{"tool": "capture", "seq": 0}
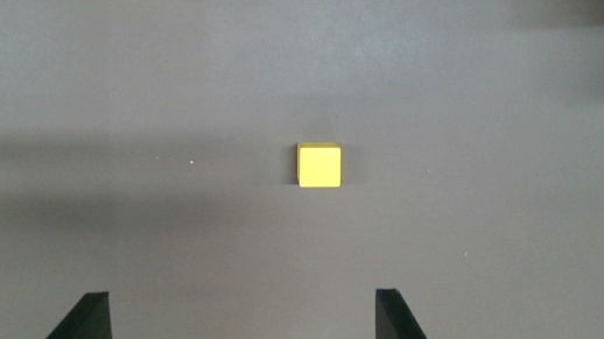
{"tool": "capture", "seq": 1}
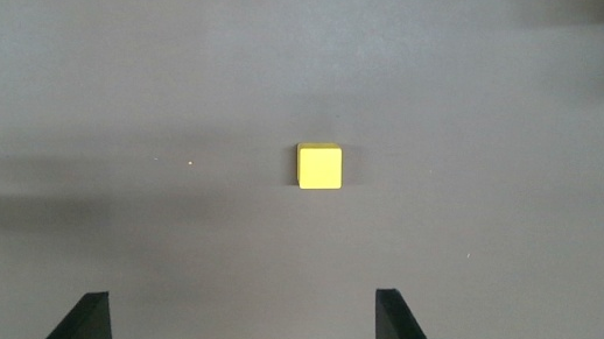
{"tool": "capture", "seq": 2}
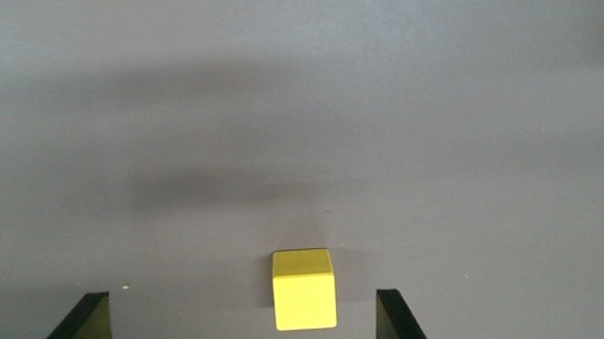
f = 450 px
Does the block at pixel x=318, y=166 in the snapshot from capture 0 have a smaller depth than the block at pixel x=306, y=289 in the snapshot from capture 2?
No.
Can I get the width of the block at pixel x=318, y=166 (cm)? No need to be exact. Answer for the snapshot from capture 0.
6 cm.
